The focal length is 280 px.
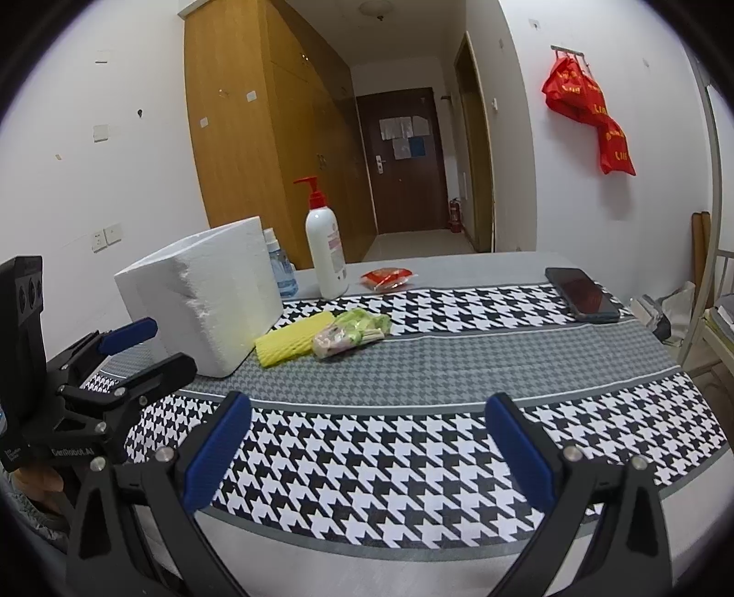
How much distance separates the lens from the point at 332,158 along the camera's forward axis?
212.5cm

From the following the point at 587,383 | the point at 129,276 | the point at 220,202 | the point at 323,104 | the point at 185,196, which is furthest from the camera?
the point at 323,104

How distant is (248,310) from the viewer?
350 millimetres

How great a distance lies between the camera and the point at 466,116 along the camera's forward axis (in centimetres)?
207.5

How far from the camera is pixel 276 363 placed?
0.324 m

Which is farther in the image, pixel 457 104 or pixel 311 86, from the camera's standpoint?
pixel 457 104

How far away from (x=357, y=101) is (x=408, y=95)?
70.5 cm

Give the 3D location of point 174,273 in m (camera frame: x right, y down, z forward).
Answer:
(-0.202, -0.040, 0.242)

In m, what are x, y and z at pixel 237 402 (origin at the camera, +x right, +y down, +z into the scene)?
(-0.050, 0.035, 0.096)

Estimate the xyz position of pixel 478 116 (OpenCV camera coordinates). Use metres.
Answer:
(1.047, -1.840, 2.024)

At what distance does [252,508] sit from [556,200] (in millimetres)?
1481

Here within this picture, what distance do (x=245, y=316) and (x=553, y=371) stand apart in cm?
36.6

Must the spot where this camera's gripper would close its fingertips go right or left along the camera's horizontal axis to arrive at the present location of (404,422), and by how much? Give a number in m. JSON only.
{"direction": "right", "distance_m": 0.030}

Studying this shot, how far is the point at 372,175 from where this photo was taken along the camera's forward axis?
3542 mm

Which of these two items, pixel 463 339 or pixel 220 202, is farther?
pixel 220 202

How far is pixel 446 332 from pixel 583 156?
1.333 metres

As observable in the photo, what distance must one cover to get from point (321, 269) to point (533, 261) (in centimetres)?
39.4

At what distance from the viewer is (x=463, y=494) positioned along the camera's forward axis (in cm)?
15.3

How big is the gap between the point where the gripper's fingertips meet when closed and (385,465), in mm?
97

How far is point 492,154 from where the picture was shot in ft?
5.360

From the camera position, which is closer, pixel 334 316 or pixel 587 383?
pixel 587 383

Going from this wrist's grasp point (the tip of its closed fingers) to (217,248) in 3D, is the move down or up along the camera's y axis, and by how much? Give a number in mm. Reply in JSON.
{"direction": "up", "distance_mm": 111}

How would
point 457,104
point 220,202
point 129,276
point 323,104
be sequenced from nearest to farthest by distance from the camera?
point 129,276
point 220,202
point 323,104
point 457,104

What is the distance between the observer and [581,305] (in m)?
0.296

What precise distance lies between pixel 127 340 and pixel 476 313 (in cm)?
38.7

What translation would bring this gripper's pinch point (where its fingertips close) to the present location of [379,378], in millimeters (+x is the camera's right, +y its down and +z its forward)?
(11, 29, 146)

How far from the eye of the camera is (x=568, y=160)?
0.919m
